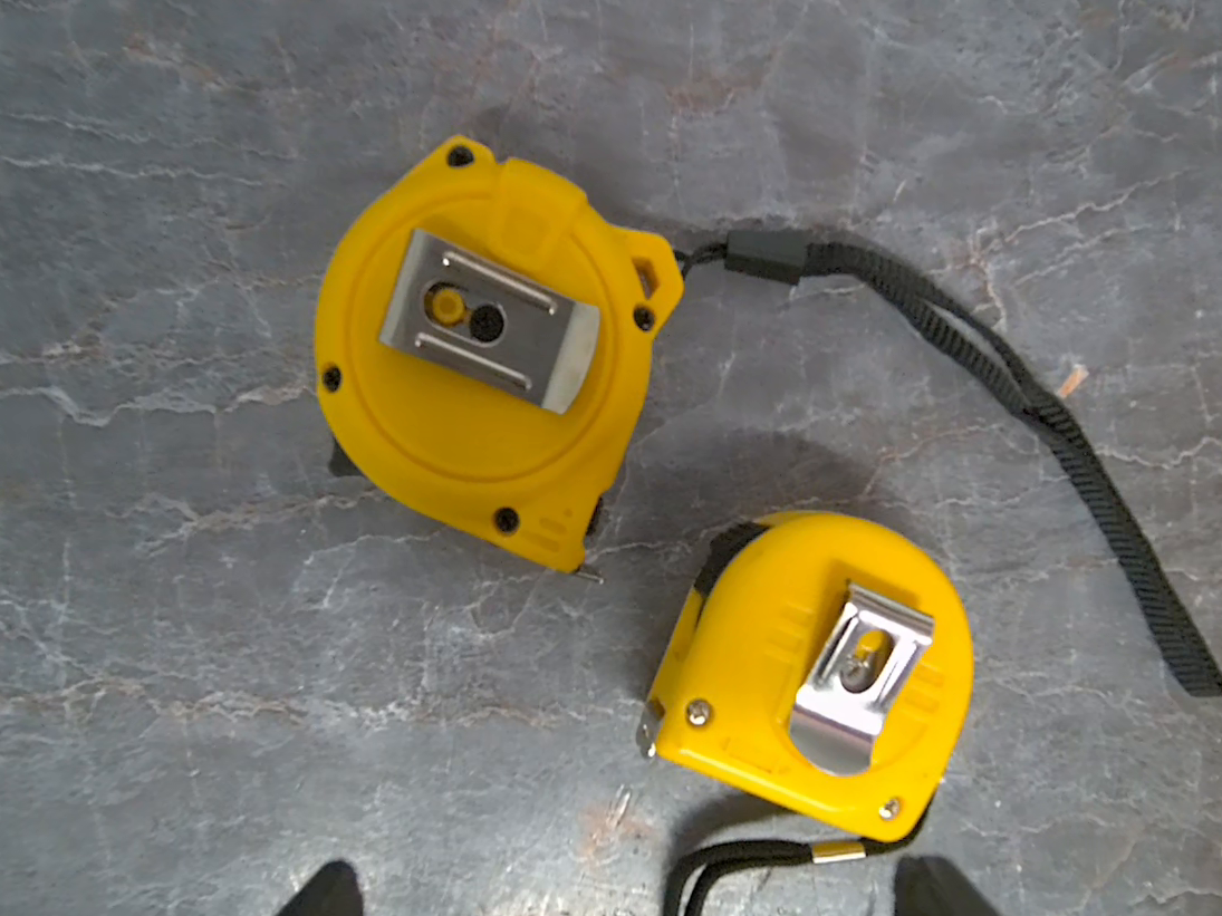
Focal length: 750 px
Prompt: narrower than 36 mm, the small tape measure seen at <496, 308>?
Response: No

